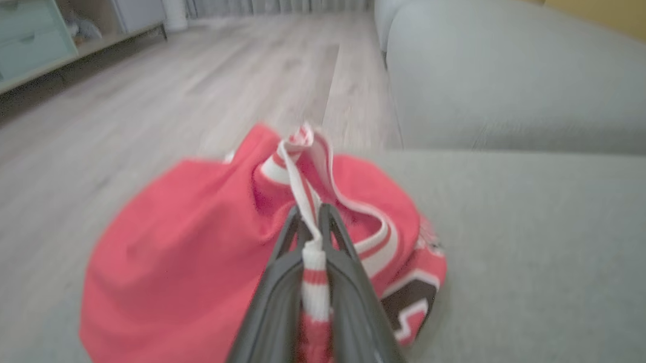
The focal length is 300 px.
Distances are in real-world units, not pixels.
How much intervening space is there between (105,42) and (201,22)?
1451 millimetres

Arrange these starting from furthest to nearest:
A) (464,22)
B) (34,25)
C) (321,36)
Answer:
(321,36) → (34,25) → (464,22)

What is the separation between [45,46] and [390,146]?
6.127ft

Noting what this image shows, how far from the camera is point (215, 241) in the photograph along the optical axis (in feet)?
0.467

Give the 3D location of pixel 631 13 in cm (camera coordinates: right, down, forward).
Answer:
(86.4, -47.4, 80.5)

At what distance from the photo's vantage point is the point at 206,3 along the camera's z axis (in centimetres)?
328.5

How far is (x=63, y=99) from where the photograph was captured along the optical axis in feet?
5.129

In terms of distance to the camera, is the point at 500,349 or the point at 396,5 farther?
the point at 396,5

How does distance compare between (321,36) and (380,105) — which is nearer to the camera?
(380,105)

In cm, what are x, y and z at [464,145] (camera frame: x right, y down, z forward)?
(22.3, -5.7, 47.4)

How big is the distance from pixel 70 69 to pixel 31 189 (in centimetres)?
152.6

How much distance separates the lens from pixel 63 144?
3.840 ft

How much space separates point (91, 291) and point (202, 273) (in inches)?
2.35

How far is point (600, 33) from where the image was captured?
720 mm

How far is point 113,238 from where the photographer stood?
0.497 ft

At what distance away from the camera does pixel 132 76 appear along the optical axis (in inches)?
70.59

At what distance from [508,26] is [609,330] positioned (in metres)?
0.825

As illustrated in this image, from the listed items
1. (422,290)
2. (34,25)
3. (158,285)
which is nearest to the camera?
(158,285)

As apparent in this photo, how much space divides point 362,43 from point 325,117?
3.882ft

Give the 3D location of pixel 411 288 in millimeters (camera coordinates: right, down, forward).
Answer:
(48, 57, 157)

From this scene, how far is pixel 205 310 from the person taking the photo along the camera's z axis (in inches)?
5.36

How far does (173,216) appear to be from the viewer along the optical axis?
0.496ft

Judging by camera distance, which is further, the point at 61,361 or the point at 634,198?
the point at 634,198
